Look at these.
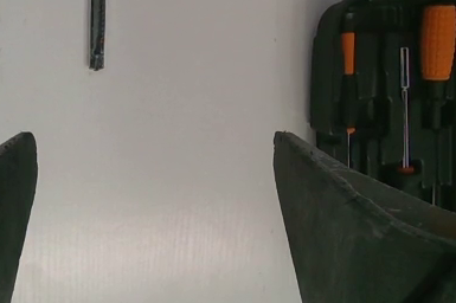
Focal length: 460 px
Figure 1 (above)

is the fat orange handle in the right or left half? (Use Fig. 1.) right
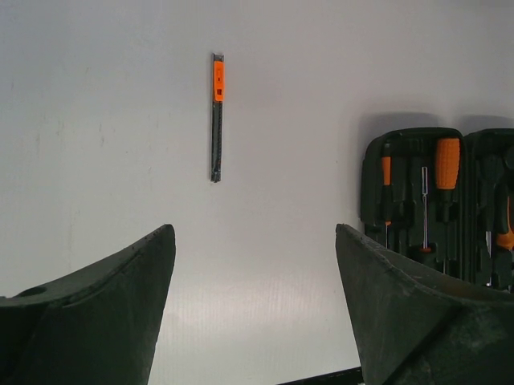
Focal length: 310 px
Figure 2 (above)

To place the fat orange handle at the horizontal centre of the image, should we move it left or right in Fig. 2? left
